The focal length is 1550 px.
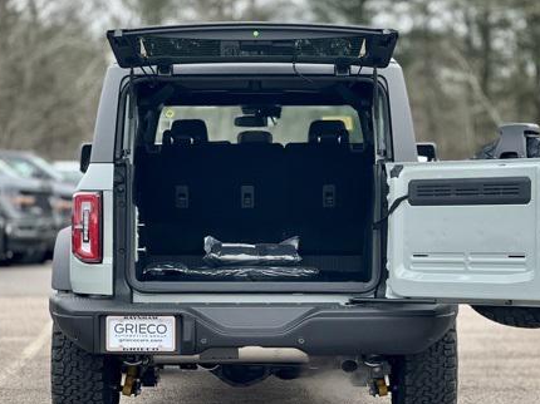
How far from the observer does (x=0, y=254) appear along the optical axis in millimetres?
20318

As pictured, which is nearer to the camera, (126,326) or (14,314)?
(126,326)

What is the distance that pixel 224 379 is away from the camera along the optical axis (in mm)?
7523

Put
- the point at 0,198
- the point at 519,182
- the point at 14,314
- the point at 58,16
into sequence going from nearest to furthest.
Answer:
the point at 519,182 → the point at 14,314 → the point at 0,198 → the point at 58,16

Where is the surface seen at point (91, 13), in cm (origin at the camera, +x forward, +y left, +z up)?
(4381, 501, 529)

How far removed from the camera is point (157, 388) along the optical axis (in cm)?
935

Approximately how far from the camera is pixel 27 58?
39.9 meters

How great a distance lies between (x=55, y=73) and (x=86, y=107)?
6.92 ft

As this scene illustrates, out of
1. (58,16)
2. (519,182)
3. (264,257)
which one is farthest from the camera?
(58,16)

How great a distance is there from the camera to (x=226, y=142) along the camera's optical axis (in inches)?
329

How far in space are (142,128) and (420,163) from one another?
1.96m

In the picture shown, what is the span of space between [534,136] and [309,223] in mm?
1642

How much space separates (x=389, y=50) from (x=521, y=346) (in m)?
5.26

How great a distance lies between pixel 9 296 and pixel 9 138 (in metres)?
23.8

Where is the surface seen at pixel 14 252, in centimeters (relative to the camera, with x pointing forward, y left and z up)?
(2152, 353, -70)

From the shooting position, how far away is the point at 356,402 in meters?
8.76

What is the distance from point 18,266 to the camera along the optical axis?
2235 cm

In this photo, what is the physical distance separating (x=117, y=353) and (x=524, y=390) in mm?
3265

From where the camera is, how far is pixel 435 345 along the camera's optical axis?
714 centimetres

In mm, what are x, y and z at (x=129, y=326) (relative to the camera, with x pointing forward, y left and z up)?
(6871, 619, -552)

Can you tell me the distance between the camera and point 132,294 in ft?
22.9

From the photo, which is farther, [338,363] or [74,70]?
[74,70]

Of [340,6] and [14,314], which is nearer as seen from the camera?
[14,314]
